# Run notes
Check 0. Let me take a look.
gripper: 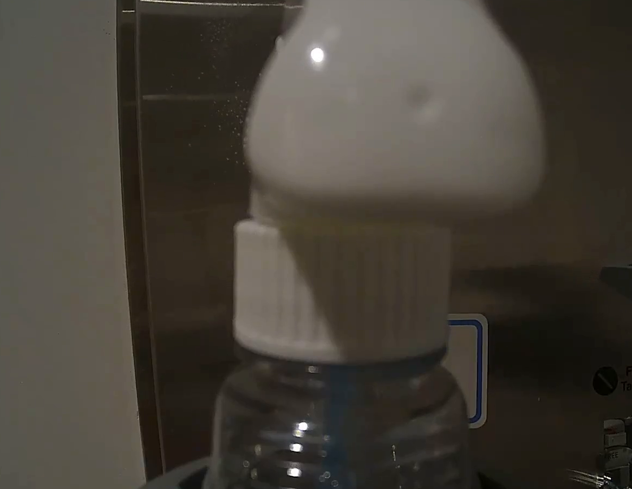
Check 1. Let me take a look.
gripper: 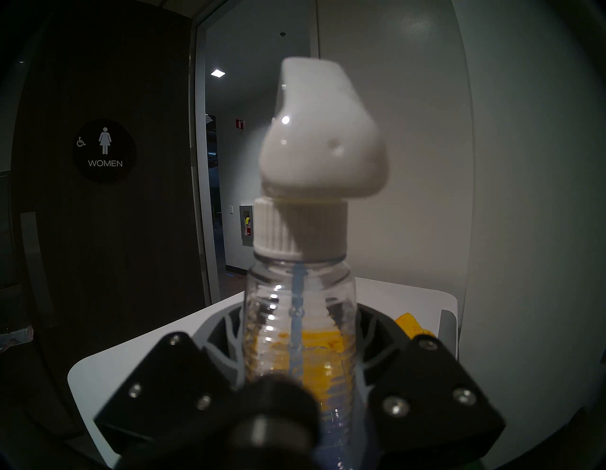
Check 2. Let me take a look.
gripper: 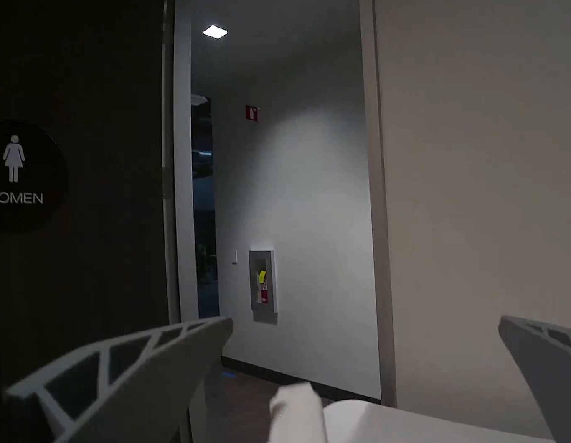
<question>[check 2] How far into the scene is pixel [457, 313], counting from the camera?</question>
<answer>approximately 26.3 inches</answer>
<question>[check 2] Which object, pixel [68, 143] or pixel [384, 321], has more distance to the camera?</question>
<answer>pixel [68, 143]</answer>
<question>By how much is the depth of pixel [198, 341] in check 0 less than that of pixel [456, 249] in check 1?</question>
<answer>12.4 inches</answer>
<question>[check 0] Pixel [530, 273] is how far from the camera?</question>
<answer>approximately 10.4 inches</answer>
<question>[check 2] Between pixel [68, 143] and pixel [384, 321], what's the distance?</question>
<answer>approximately 40.6 inches</answer>
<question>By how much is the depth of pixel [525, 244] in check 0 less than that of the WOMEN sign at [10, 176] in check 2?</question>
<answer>32.9 inches</answer>
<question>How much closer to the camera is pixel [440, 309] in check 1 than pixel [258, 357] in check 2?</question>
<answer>129.8 inches</answer>
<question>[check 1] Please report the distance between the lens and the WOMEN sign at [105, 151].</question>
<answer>approximately 35.5 inches</answer>
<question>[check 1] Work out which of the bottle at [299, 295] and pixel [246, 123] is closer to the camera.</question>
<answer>the bottle at [299, 295]</answer>
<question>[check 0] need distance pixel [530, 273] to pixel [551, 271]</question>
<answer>approximately 0.5 inches</answer>
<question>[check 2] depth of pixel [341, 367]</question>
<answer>approximately 118.6 inches</answer>
